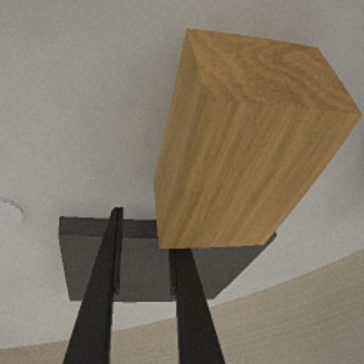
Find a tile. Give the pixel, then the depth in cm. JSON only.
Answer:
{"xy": [144, 261], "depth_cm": 17.3}

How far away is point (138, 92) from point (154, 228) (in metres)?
0.075

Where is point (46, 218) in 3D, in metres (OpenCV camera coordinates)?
(-0.061, 0.017, 0.148)

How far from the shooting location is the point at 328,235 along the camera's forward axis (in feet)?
0.673

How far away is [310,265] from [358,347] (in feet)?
0.772

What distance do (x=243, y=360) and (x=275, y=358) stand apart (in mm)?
52

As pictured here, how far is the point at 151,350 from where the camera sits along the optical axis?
57.2 centimetres

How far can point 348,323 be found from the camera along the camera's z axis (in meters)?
0.397

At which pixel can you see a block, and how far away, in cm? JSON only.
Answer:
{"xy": [244, 138], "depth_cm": 7.6}

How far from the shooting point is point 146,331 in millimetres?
596

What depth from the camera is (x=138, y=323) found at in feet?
1.100

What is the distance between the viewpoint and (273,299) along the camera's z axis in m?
0.481

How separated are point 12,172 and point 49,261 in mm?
86

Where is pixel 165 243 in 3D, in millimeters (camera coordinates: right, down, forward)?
(-6, 21, 115)

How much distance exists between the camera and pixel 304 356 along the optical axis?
0.414 m

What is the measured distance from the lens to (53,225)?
15.4cm
